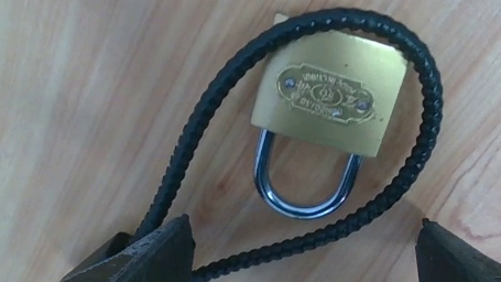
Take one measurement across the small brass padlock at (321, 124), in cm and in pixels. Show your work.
True span ≈ 3.6 cm
Endpoints: (255, 101), (380, 145)
Span in pixels = √((380 − 255)² + (145 − 101)²) = 133 px
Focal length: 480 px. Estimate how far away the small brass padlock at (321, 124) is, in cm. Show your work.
Depth = focal length × true span / span in pixels = 480 × 3.6 / 133 = 13.0 cm
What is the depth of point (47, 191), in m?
0.158
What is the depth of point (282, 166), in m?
0.146
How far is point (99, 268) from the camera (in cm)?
9.9
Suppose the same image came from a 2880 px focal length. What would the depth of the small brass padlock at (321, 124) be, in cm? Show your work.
Depth = focal length × true span / span in pixels = 2880 × 3.6 / 133 = 78.0 cm
